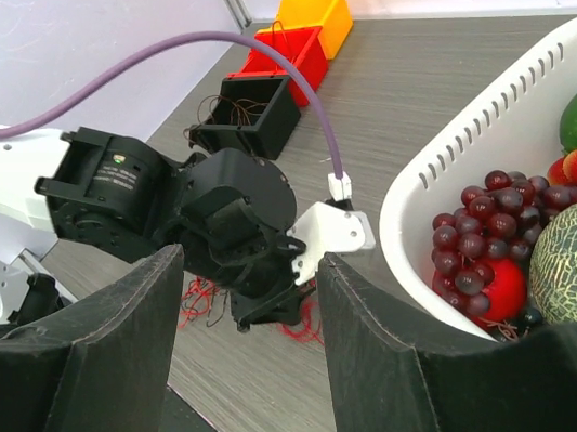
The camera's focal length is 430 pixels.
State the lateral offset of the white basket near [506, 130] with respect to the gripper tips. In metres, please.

0.232 metres to the right

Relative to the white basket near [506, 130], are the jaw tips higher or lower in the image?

lower

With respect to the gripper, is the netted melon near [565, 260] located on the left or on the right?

right

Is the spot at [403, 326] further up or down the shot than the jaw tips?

down

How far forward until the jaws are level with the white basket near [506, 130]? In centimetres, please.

22.2 centimetres

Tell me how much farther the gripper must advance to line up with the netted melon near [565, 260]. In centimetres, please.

8.2 centimetres

